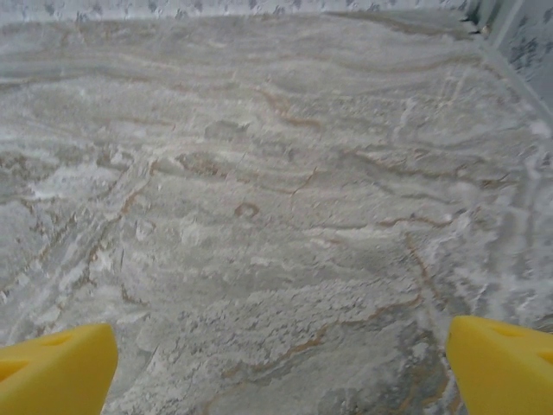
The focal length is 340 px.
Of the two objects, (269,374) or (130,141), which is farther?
(130,141)

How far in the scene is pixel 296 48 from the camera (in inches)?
12.18

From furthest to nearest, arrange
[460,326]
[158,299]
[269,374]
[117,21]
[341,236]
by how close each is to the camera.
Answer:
[117,21] → [341,236] → [158,299] → [269,374] → [460,326]

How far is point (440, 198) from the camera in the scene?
0.21m

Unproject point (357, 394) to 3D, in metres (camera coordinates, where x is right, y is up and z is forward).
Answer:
(0.035, -0.084, 0.150)

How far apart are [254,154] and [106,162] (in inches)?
3.91

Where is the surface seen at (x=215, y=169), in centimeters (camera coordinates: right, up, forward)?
(-4.1, 2.4, 22.1)

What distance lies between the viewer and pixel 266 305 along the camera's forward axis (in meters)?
0.17

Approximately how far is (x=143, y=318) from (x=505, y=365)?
15.4 centimetres

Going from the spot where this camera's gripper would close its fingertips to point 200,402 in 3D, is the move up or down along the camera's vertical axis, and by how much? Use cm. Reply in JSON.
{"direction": "down", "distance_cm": 5.0}

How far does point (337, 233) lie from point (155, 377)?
11.9 cm

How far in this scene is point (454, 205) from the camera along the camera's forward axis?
0.666 ft

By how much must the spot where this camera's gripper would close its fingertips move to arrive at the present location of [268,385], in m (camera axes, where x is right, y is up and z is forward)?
(-0.005, -0.045, 0.058)

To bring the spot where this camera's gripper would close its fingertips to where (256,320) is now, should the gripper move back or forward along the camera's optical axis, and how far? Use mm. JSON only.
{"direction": "forward", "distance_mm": 76}

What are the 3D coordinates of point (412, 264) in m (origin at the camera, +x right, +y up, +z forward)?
(0.074, -0.032, 0.185)

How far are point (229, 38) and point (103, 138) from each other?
0.16 metres

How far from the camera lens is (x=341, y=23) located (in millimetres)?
340

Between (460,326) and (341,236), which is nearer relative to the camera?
(460,326)

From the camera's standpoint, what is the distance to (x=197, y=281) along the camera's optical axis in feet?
0.59

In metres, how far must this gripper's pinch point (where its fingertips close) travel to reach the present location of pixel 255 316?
0.08

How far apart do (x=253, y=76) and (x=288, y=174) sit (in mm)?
112

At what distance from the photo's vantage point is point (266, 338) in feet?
0.54

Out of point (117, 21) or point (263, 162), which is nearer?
point (263, 162)

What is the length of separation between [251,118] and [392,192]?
114 mm

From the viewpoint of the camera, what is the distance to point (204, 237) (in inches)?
7.75

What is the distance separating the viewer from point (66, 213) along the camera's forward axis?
0.20 m

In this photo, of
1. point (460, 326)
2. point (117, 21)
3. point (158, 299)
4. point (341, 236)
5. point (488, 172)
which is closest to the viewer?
point (460, 326)
